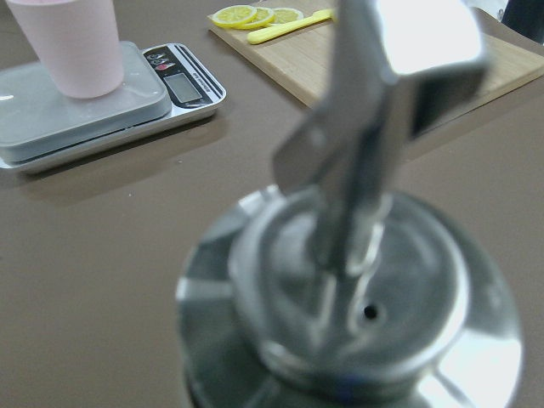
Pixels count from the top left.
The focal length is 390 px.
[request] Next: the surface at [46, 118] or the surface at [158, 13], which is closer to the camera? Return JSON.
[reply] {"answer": "surface at [46, 118]"}
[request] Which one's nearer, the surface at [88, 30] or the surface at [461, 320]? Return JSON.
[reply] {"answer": "surface at [461, 320]"}
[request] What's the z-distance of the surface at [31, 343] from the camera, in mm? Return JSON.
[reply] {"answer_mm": 230}
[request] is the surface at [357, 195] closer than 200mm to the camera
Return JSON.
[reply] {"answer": true}
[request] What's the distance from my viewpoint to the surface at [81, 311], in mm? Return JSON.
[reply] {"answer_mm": 243}
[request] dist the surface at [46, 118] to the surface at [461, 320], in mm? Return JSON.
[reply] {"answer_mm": 339}
